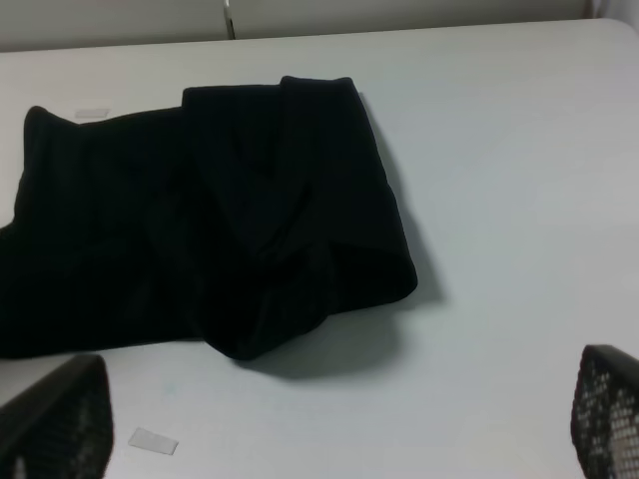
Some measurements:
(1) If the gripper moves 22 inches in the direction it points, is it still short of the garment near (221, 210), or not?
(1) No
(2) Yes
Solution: 1
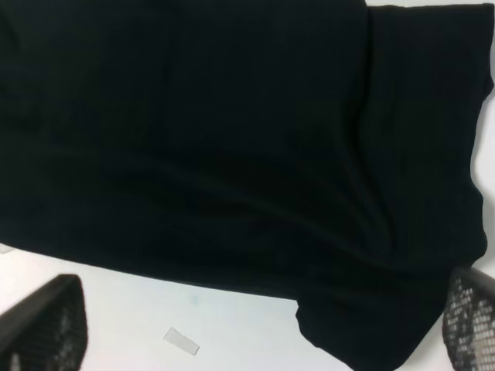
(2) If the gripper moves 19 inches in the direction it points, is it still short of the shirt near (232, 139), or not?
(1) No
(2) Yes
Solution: 1
